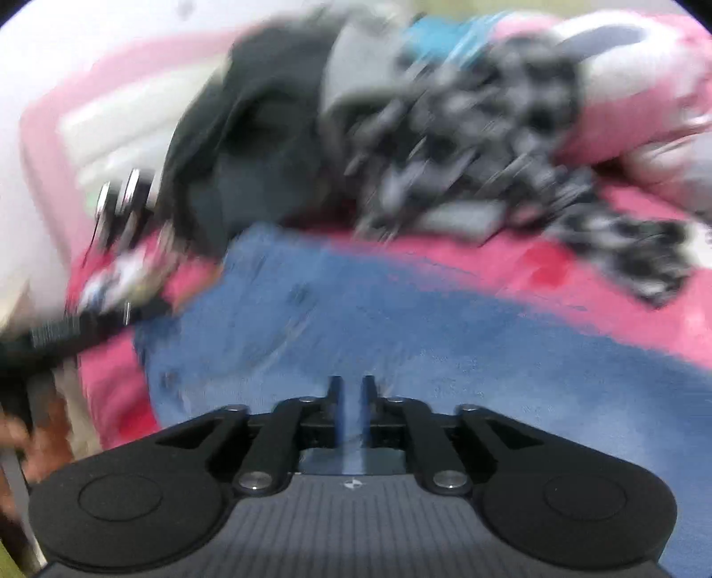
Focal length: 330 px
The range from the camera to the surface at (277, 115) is 11 in.
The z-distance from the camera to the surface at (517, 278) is 10 in.
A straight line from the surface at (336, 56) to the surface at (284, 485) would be 15 in long.
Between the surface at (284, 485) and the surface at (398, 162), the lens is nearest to the surface at (284, 485).
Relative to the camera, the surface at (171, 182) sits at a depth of 13 in.
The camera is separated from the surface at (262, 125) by 12 in.
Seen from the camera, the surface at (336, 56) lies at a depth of 11 in.
